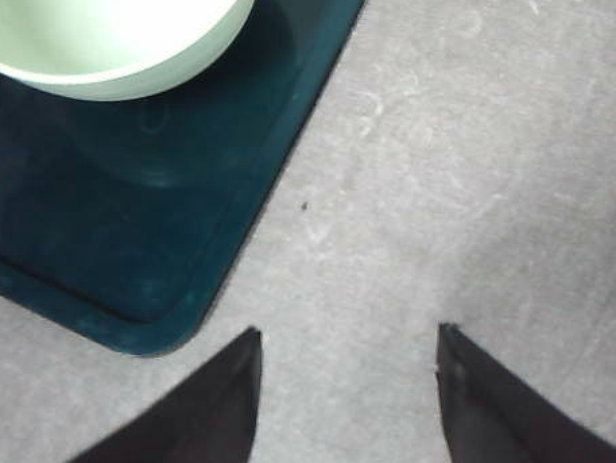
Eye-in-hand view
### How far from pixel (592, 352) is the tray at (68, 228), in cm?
Roughly 22.5 cm.

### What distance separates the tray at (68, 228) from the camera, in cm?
Roughly 27.1 cm.

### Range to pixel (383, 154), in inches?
Roughly 10.6 in.

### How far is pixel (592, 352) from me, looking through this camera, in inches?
Roughly 9.5 in.

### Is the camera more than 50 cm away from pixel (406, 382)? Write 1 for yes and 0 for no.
0

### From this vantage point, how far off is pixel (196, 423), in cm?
Roughly 8.8 cm.

